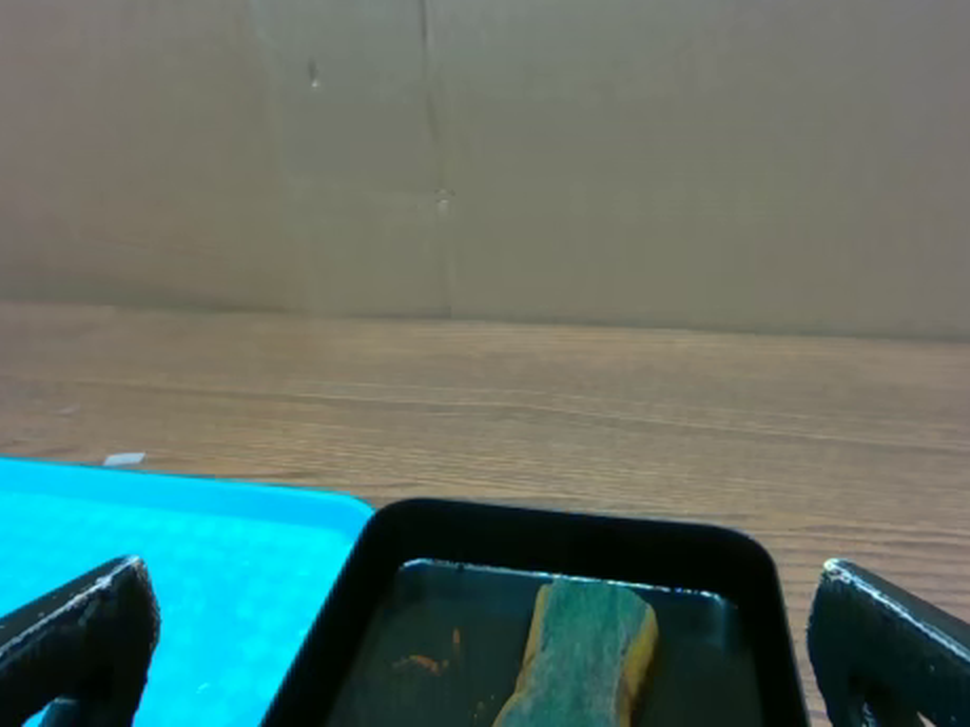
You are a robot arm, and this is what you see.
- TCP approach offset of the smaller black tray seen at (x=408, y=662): 14 centimetres
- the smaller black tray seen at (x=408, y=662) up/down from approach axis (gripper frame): down: 18 centimetres
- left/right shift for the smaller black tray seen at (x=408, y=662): left: 3 centimetres
